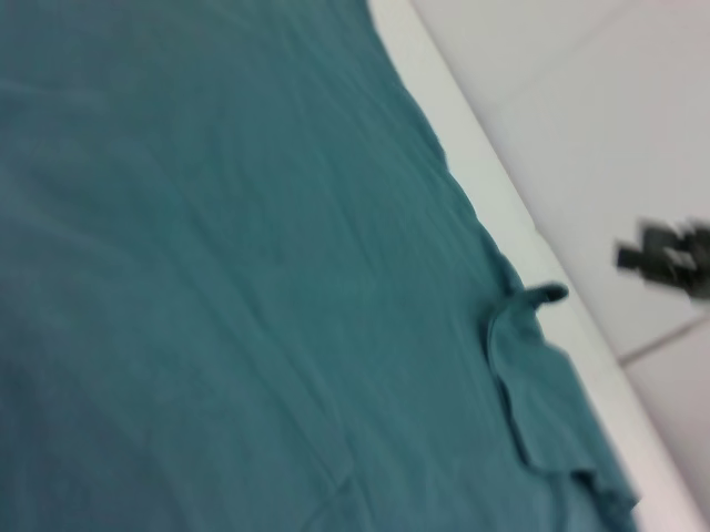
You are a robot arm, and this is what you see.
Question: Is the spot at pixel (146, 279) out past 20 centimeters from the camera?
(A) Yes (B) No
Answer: A

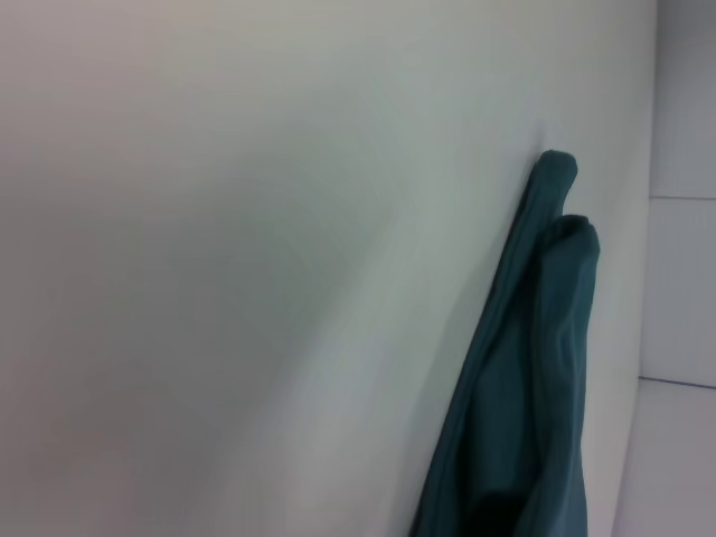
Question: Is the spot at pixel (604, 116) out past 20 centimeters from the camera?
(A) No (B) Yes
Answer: B

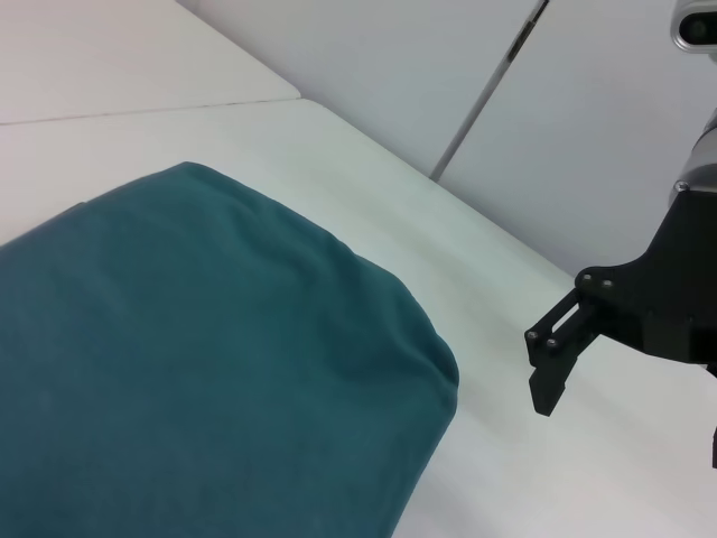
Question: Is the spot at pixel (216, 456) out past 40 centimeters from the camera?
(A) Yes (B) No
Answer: B

